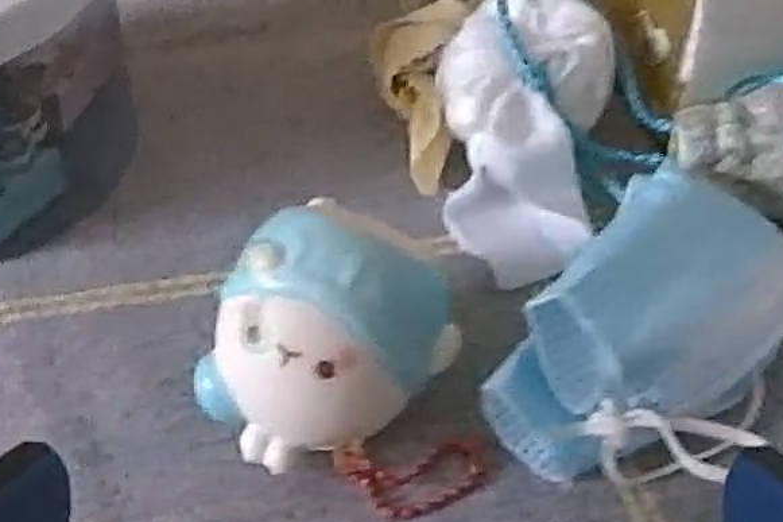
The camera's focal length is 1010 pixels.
> What gripper opening do I need for the round blue-capped plush toy at (x=330, y=323)? Report lengths in metres.
0.053 metres
> what depth is the round blue-capped plush toy at (x=330, y=323) at
Report lengths in metres.
0.187 metres
